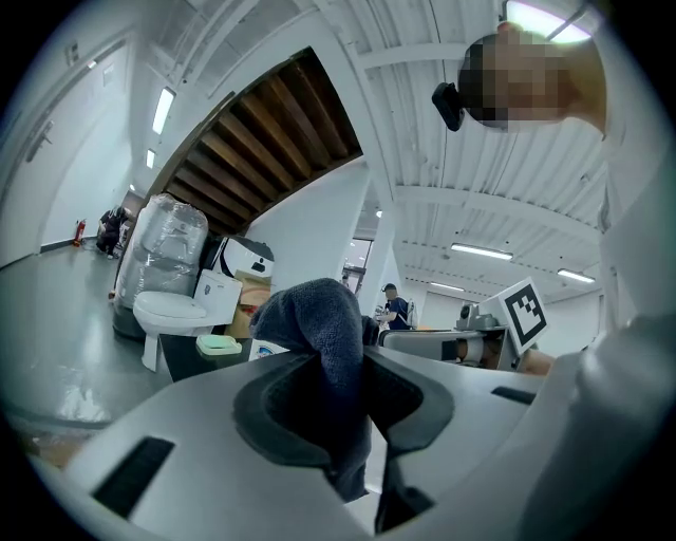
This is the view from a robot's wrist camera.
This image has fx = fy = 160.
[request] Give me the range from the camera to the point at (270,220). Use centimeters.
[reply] The point at (270,220) sits about 207 cm away.
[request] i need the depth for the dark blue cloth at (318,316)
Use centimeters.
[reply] About 9 cm from the camera.
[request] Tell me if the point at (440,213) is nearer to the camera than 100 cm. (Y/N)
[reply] N
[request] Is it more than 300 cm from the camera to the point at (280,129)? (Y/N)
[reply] N
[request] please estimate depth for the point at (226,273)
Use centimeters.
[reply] Estimated at 125 cm.
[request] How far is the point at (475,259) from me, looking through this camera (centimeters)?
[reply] It's about 301 cm away.
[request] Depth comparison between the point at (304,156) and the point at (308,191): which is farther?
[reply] The point at (308,191).
